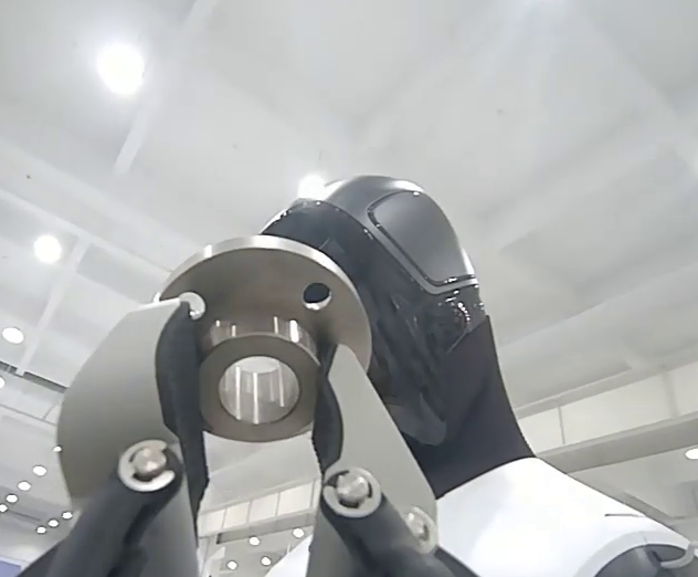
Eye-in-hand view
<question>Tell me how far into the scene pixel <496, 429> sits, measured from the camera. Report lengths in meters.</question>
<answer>0.39</answer>
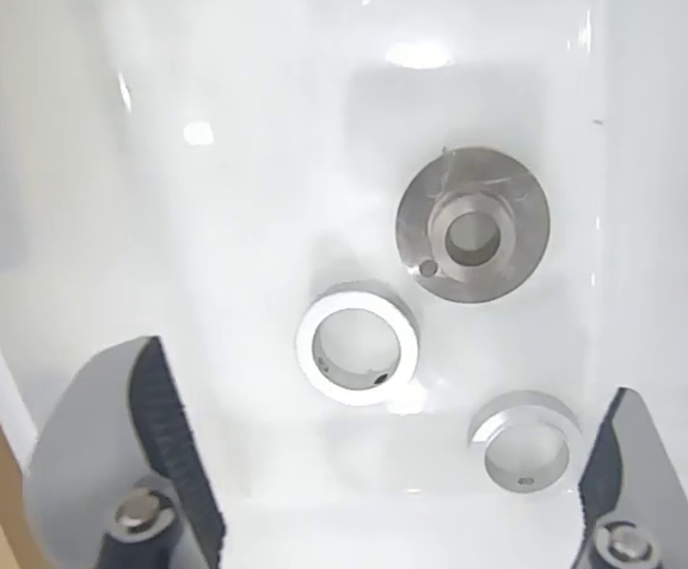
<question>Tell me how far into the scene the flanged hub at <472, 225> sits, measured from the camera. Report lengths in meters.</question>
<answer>0.21</answer>
